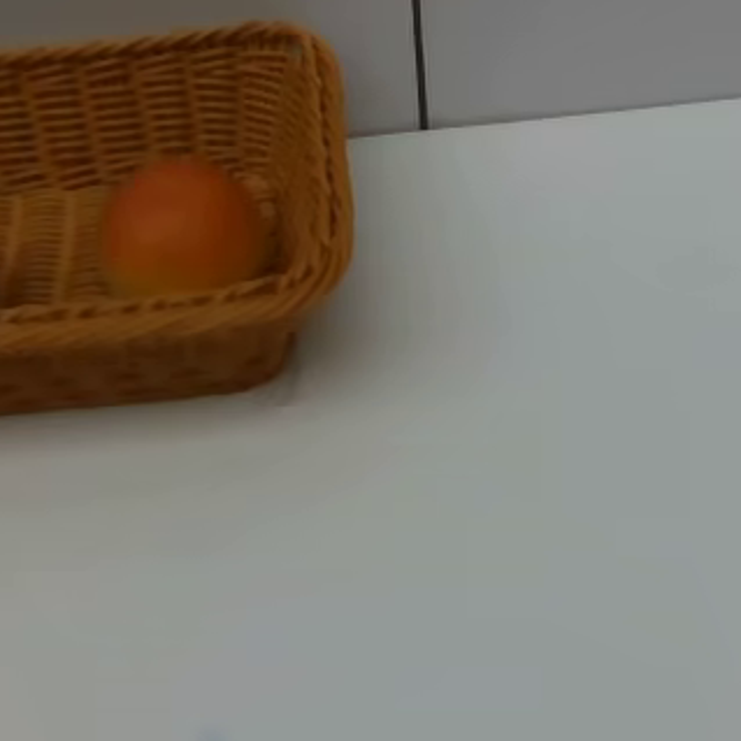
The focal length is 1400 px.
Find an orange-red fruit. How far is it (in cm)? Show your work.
Pixel: (186, 231)
Opposite edges: (105, 233), (262, 216)
Span in the image = √((262 − 105)² + (233 − 216)²) = 158 px
Actual span ≈ 6.3 cm
Depth = focal length × actual span / span in the image = 1400 × 6.3 / 158 = 55.8 cm
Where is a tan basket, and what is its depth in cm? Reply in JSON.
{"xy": [15, 138], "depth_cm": 62.8}
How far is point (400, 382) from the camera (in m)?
0.555
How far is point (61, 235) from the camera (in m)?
0.616
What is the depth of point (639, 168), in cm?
64.4
